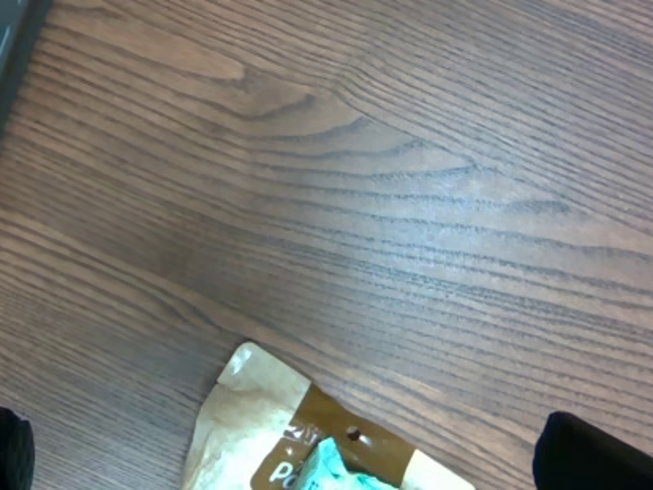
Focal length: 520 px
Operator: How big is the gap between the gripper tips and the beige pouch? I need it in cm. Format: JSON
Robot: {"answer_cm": 17.9}
